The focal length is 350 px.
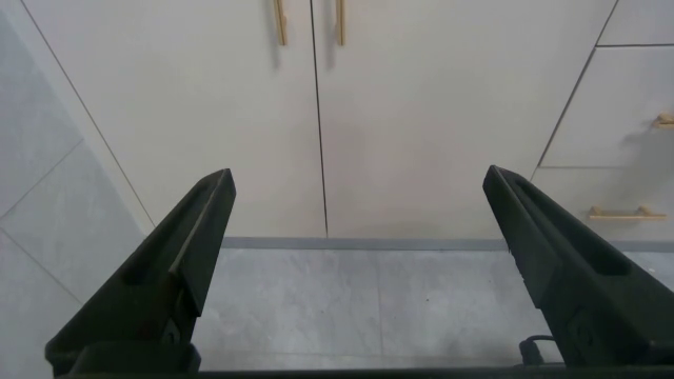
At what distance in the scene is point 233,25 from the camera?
49.9cm

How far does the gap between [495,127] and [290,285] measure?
591 millimetres

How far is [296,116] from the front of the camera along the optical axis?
599 millimetres

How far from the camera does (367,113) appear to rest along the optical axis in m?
0.589

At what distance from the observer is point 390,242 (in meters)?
0.920

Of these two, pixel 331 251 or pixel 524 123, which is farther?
pixel 331 251

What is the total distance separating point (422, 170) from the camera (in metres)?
0.669

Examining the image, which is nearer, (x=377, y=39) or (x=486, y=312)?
(x=377, y=39)

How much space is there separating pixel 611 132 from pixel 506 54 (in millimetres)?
260

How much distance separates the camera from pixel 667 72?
1.699 feet

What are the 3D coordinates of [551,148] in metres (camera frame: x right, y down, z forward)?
(0.391, -0.084, 0.620)

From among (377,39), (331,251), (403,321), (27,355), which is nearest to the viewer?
(377,39)

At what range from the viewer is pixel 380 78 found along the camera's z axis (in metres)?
0.545

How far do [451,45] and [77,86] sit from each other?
0.619m

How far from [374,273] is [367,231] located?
0.486 ft

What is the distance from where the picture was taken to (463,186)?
0.694 m

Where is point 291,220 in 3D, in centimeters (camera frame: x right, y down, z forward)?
(-10.4, 5.8, 78.6)

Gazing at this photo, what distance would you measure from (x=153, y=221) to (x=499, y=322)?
0.845m

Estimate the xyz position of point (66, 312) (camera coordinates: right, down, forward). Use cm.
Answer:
(-50.8, 22.0, 63.9)

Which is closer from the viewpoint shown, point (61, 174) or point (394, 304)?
point (61, 174)

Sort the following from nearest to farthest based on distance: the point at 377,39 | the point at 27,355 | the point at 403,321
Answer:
the point at 377,39 → the point at 27,355 → the point at 403,321

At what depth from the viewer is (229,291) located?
2.818 feet

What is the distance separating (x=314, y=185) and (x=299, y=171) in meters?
0.047
